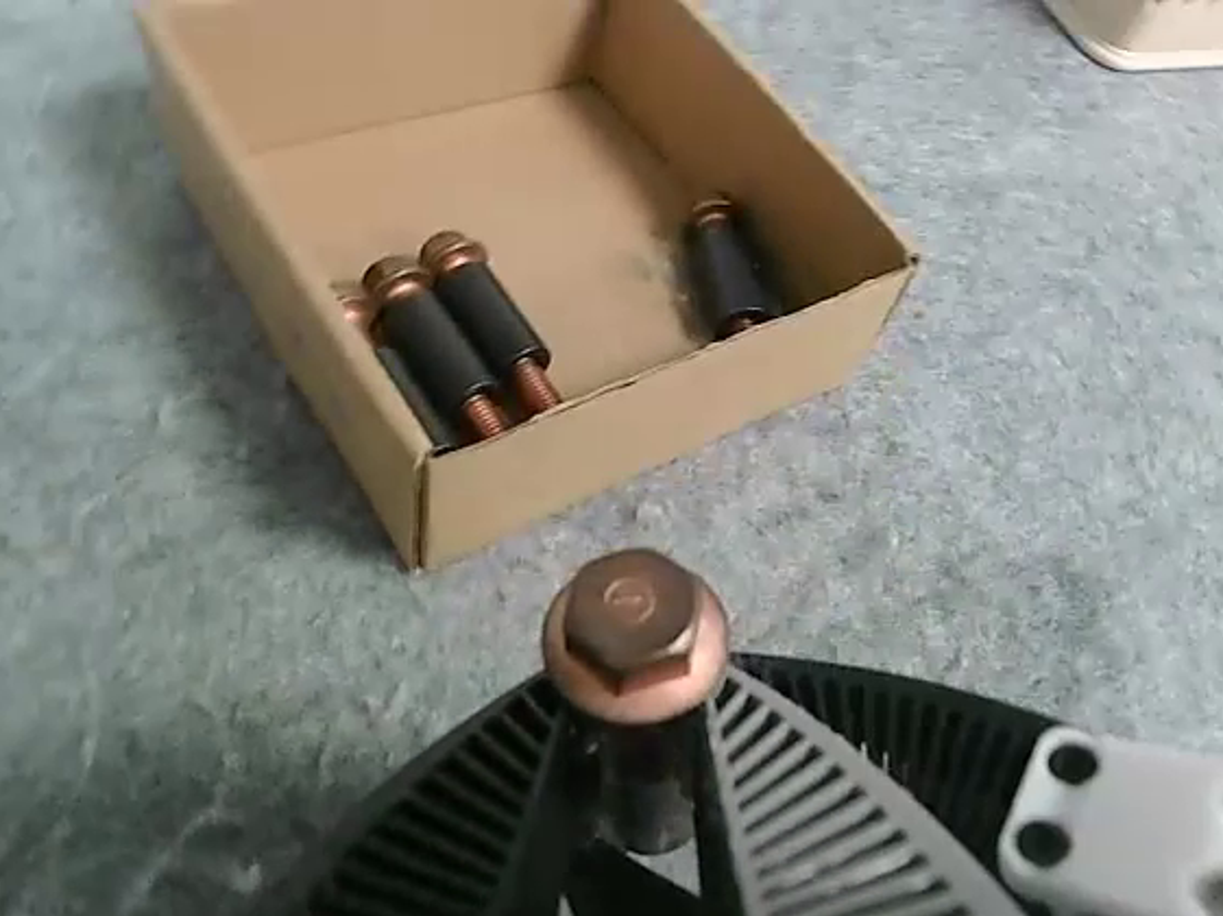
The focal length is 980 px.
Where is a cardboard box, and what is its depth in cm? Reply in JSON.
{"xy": [655, 426], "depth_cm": 25.0}
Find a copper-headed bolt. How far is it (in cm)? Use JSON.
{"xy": [635, 629], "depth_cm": 10.1}
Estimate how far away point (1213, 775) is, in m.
0.10
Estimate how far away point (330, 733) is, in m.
0.22
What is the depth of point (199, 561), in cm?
23.0
